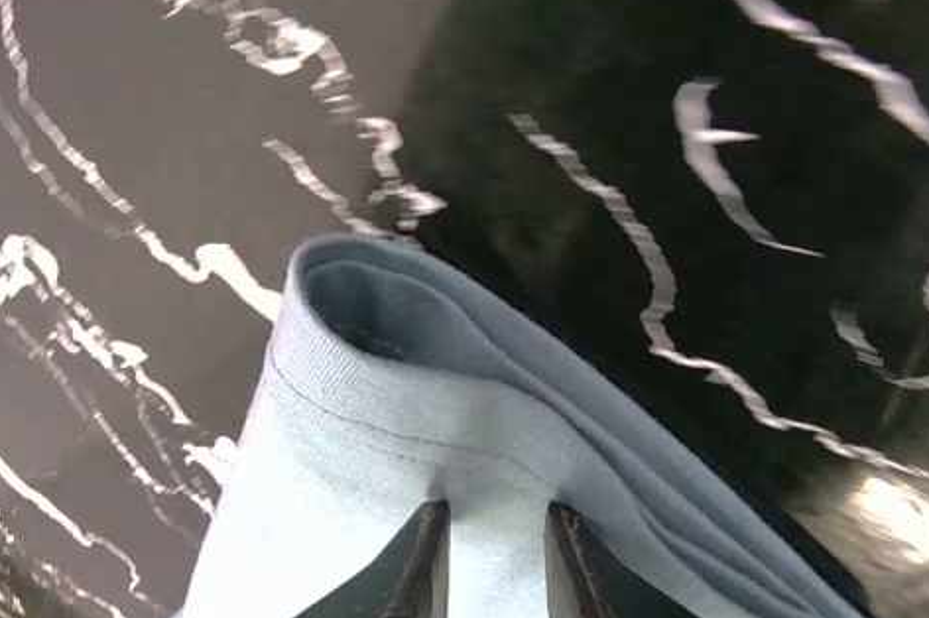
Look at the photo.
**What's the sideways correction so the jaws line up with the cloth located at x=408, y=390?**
0.016 meters left

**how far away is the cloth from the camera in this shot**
approximately 0.142 meters

